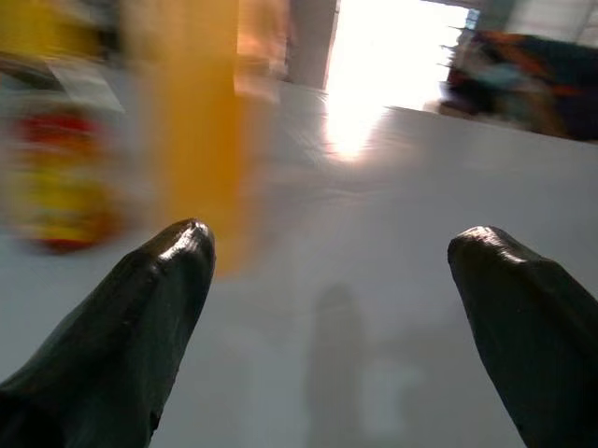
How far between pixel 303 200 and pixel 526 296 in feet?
0.911

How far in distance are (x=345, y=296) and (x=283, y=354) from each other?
61mm

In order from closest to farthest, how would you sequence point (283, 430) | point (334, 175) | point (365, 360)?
point (283, 430), point (365, 360), point (334, 175)

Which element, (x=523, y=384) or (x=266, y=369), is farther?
(x=266, y=369)

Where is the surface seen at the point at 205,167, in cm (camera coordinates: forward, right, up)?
(20.5, -5.1, 2.7)

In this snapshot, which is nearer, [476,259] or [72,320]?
[72,320]

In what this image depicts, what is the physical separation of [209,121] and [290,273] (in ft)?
0.355

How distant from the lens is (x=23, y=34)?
178 mm

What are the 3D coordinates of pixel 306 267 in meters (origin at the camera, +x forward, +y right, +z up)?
(0.254, 0.005, -0.033)

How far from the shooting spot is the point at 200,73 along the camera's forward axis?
17.7 cm

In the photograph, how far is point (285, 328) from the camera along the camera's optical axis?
0.669 ft

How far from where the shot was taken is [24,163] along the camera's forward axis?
0.201 metres

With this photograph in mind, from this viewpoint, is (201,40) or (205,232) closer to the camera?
(205,232)

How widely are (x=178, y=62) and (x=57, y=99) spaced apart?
0.075m

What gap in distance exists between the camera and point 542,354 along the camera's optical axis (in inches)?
2.66

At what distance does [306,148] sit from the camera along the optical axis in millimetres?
464

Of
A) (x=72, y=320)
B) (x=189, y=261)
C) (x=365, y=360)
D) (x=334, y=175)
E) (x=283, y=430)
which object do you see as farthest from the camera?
(x=334, y=175)

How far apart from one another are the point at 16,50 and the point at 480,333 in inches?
8.90

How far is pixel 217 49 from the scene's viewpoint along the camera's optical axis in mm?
173

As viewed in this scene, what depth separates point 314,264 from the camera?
0.847 feet

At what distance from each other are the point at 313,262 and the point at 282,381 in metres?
0.097

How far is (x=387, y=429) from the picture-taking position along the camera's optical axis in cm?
16.1

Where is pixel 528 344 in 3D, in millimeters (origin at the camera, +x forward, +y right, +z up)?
(71, 43, -24)
